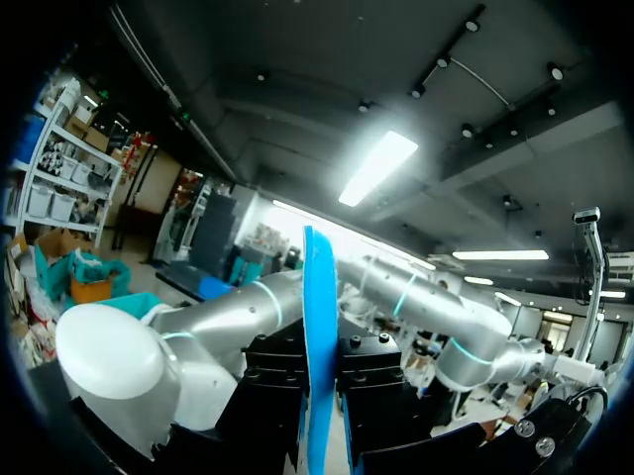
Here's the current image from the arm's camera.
How far does the camera sit from pixel (283,98)? Report lengths in feet. Digits only.
Answer:
7.7
Depth reading at pixel (148,281)? Report lengths in feet. Digits only.
Answer:
8.7
Not the pixel distance, the real one: how far is pixel (202,253) from pixel (283,98)? Report lengths in feet. Digits only.
Answer:
7.4
depth of pixel (353,203)
Report lengths in feet. Digits only.
Answer:
10.8
Is pixel (462,121) nearer the camera than pixel (466,105) is?
Answer:
no
What's the camera depth reading for pixel (224,144)? Report lengths in feet. Digits only.
Answer:
11.9
Checking: how far is pixel (224,144) from pixel (462,121)? Report lengths in feet. Digits only.
Answer:
13.5
